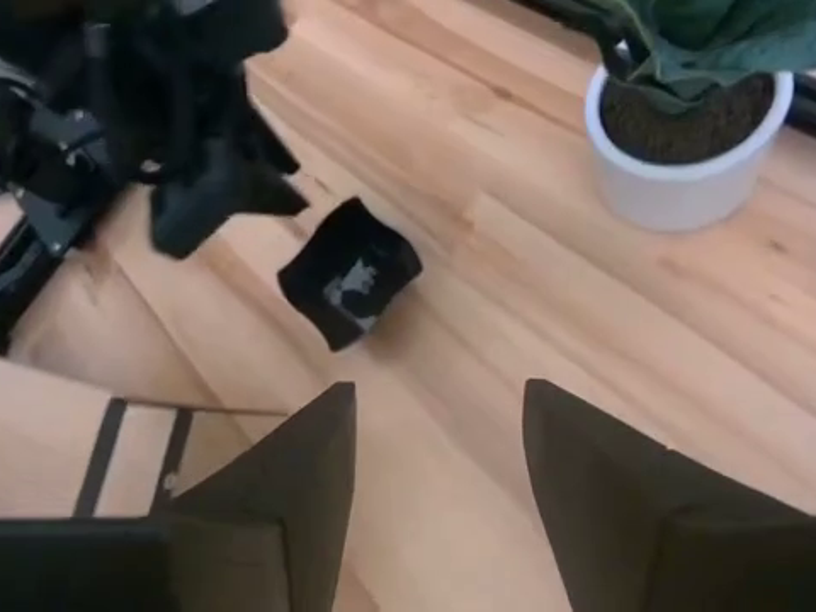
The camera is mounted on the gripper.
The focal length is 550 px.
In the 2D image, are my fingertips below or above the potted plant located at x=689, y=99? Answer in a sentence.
In the 2D image, the fingertips are below the potted plant located at x=689, y=99.
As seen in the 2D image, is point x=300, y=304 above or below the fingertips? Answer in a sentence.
Point x=300, y=304 appears above the fingertips in the 2D image.
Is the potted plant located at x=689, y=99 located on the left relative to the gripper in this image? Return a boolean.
false
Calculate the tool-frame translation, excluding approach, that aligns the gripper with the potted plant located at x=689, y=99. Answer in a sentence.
The in-plane displacement from the gripper axis to the potted plant located at x=689, y=99 amounts to 13.1 cm right and 5.9 cm up.
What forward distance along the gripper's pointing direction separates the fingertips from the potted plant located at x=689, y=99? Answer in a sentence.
The axial distance from the jaws to the potted plant located at x=689, y=99 is 18.4 cm.
